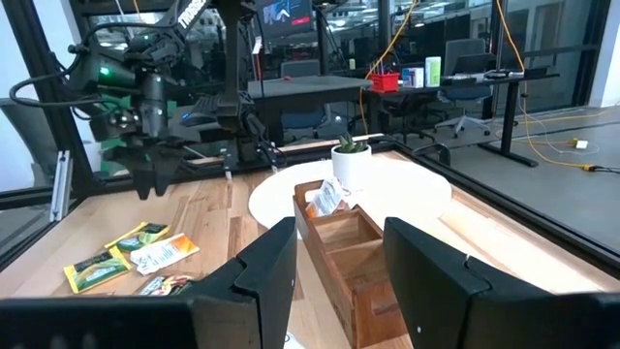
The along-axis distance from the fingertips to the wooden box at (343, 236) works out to 25.8 centimeters.
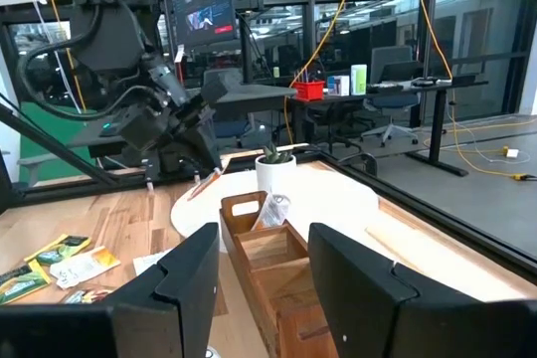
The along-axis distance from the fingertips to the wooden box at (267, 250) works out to 25.5 centimeters.
